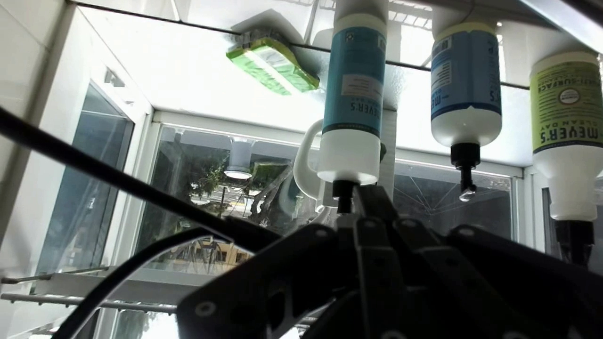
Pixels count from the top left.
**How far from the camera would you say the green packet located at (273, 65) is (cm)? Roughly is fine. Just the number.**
43

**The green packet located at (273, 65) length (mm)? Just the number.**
122

